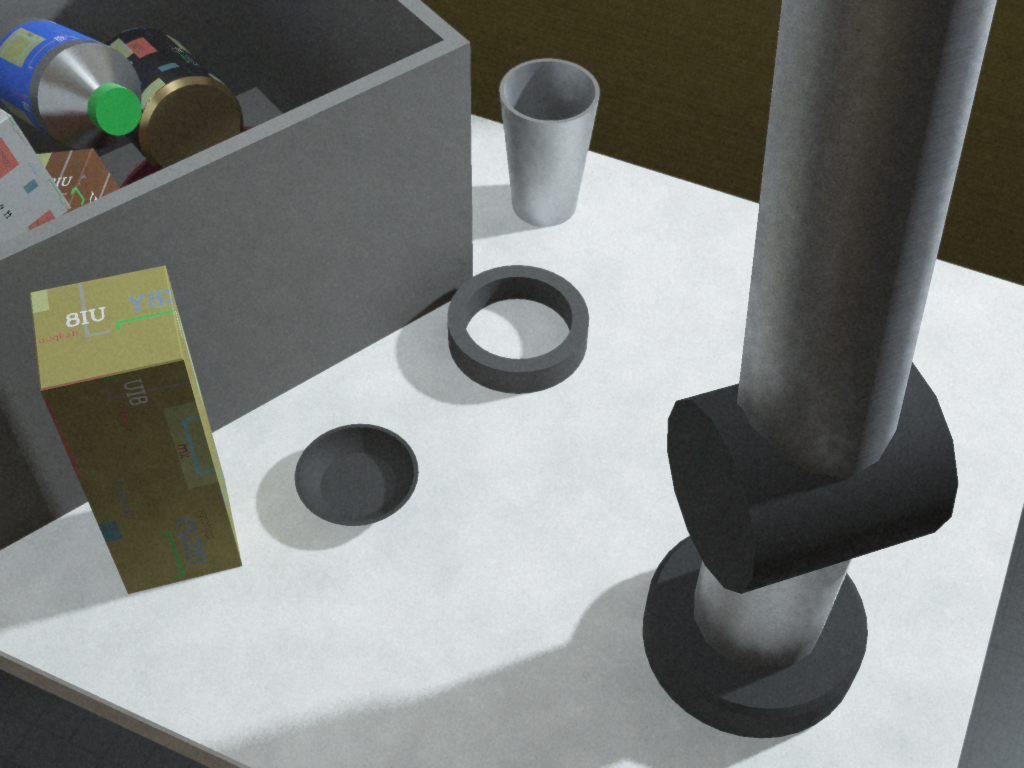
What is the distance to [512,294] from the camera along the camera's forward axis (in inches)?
37.83

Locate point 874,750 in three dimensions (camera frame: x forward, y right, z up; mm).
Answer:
(755, 207, -209)

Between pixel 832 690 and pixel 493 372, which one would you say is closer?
pixel 832 690

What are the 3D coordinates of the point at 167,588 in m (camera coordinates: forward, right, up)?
(0.813, -0.212, -0.126)

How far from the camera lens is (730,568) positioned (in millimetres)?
638

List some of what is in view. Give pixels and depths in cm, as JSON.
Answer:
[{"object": "cup", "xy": [544, 144], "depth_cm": 93.5}, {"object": "box", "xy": [135, 425], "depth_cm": 69.1}]

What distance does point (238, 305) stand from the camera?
2.691 ft

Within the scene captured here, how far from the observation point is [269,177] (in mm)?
765

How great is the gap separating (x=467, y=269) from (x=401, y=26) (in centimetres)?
18.8

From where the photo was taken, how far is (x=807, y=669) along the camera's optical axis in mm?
748

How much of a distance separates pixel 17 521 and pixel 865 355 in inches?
21.14

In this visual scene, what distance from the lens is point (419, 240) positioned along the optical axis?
89.3 centimetres

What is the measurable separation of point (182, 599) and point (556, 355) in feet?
0.958

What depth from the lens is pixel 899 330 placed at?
0.551 metres

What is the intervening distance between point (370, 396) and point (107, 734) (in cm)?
100.4

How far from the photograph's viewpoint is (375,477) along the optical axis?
2.827ft

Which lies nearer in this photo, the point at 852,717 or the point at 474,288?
the point at 852,717
